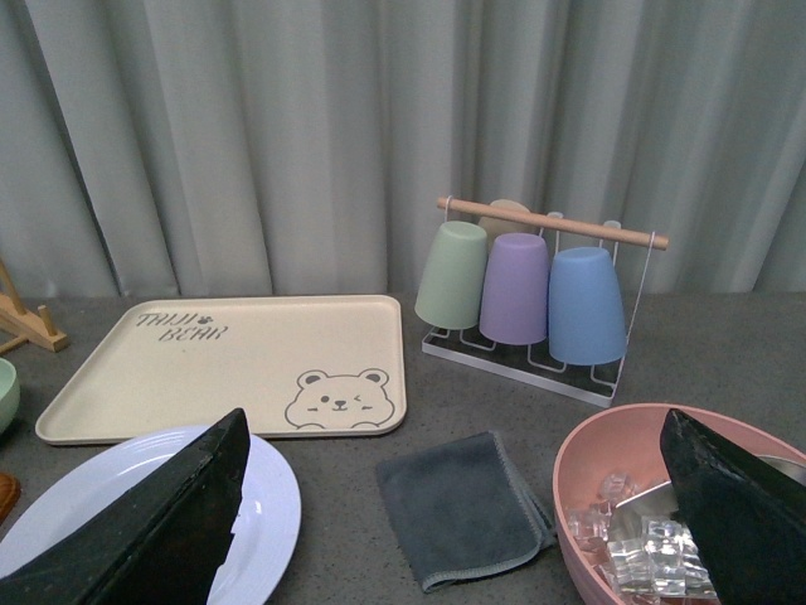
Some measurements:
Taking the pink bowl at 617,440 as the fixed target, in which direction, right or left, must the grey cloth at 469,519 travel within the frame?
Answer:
right
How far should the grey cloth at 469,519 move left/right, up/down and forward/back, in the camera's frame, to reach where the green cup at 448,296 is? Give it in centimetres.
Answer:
0.3 to the left; 18.8 up; 15.7 forward
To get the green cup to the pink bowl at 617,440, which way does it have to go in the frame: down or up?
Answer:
down
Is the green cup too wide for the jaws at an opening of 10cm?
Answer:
No.
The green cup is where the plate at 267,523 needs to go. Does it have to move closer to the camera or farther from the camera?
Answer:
farther
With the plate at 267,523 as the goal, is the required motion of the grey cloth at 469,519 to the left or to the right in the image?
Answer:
left
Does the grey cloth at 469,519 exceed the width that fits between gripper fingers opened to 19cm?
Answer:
No.
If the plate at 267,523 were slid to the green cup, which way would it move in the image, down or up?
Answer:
up
